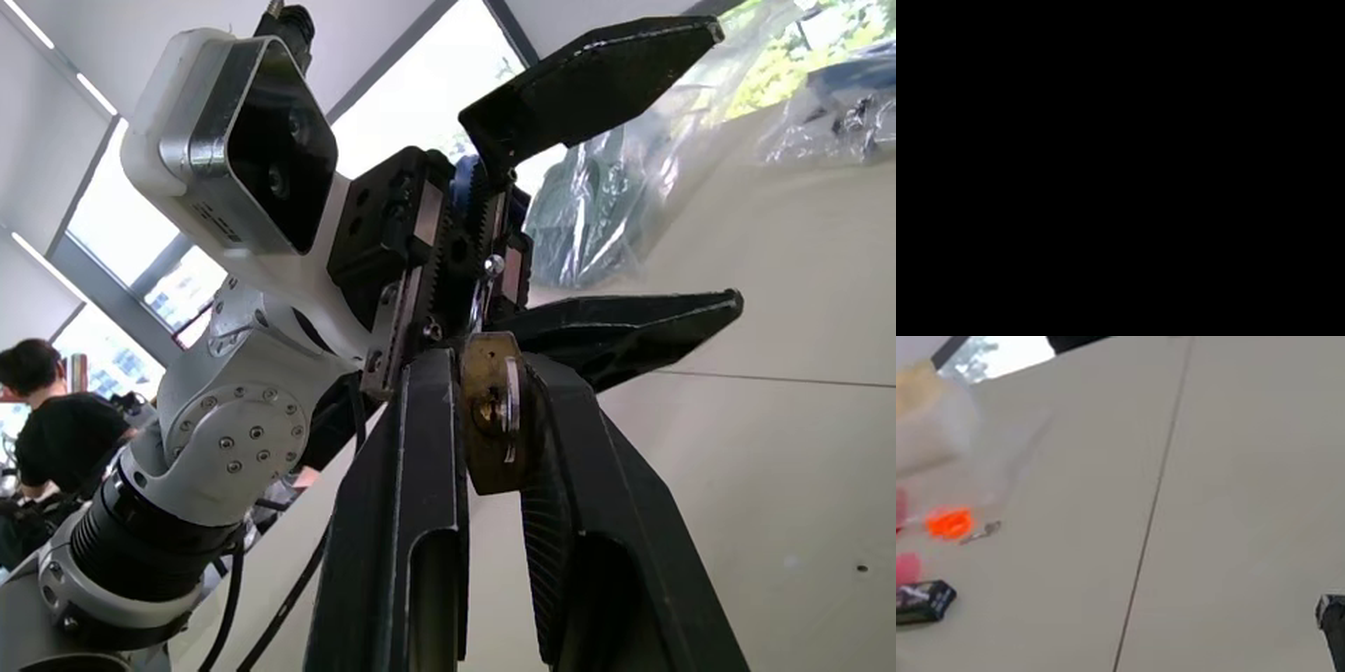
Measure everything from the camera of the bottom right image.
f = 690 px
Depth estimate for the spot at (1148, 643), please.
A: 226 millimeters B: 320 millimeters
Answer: B
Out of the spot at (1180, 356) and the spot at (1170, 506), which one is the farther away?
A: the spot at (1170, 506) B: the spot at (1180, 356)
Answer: B
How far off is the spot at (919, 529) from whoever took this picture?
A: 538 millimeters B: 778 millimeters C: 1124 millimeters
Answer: A
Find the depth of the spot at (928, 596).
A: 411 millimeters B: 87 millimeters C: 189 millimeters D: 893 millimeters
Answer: A
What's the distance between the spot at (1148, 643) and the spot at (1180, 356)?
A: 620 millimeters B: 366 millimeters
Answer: B
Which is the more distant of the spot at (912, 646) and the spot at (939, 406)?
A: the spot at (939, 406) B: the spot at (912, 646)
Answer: A
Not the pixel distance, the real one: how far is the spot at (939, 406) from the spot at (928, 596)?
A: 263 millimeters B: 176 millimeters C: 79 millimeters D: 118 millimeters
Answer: A
